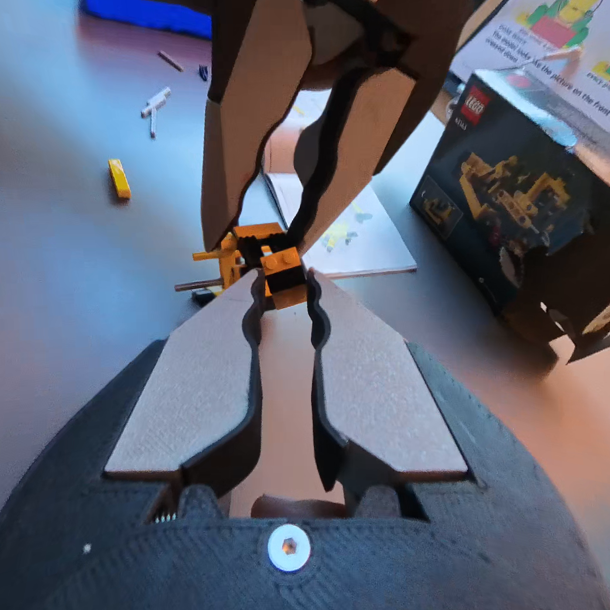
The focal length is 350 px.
the spot at (517, 540) camera depth (mm) = 56
depth reading for the spot at (309, 155) (mm) = 185
the spot at (87, 165) depth (from camera) (mm) = 257
